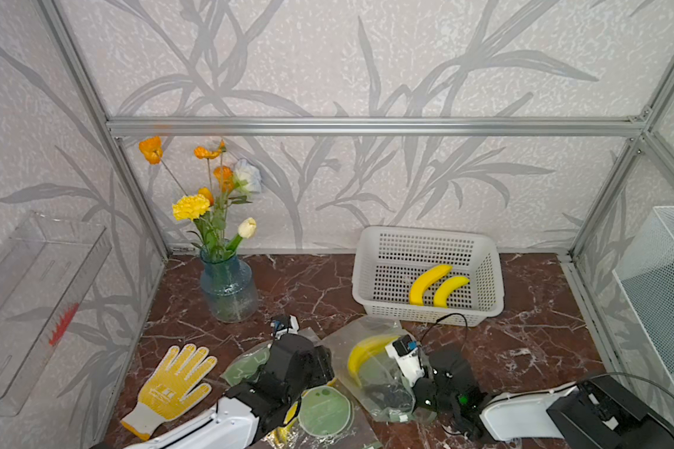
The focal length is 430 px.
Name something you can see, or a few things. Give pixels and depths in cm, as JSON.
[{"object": "yellow work glove", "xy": [176, 386], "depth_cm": 95.8}, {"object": "blue glass vase", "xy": [228, 288], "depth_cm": 100.0}, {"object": "artificial flower bouquet", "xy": [207, 209], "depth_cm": 88.0}]
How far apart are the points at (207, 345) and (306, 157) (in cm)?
51.2
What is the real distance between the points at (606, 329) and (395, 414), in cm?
68.8
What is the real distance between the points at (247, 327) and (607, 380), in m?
0.796
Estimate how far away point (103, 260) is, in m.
0.788
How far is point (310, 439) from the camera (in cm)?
87.7
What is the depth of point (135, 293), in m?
1.136
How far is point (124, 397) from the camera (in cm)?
95.6
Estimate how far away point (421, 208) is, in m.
1.168
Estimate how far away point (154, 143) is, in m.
0.909
